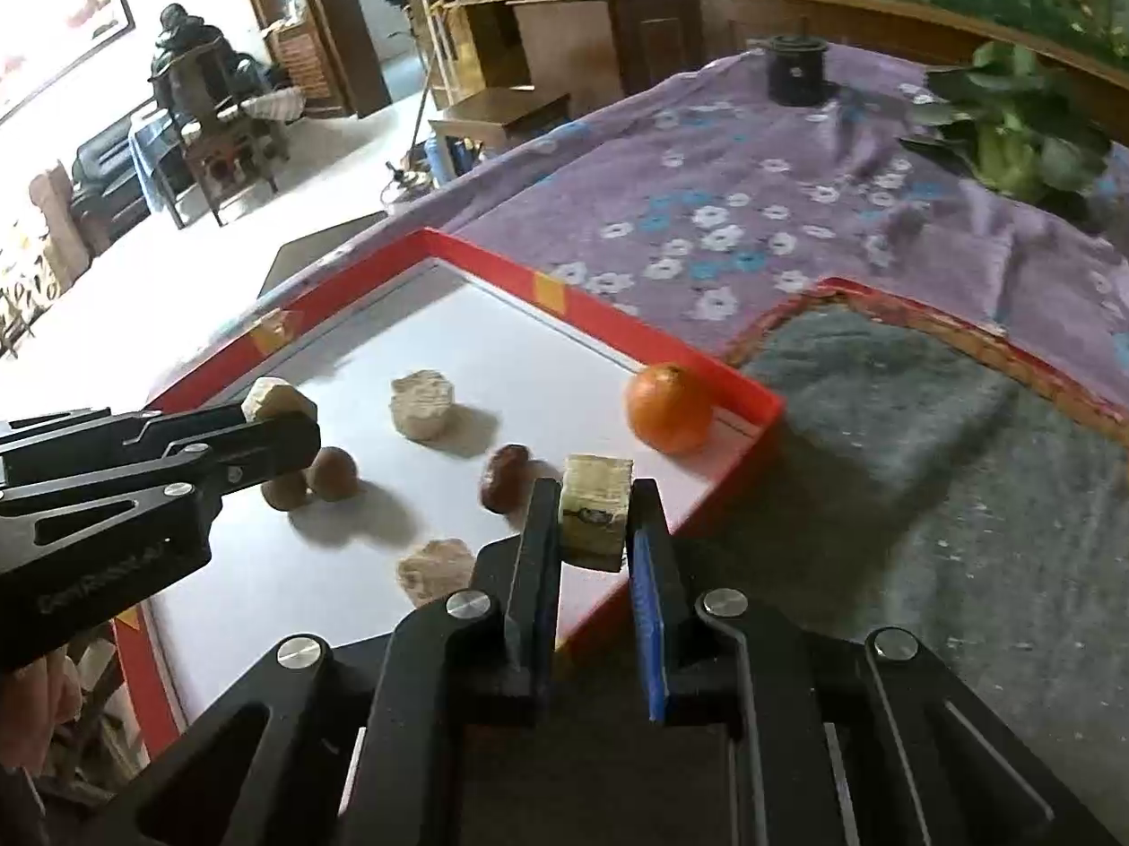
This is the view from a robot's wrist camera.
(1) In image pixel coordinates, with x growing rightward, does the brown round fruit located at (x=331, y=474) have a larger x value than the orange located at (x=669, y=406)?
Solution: no
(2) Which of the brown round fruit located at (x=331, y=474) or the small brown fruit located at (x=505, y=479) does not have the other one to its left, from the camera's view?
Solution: the brown round fruit
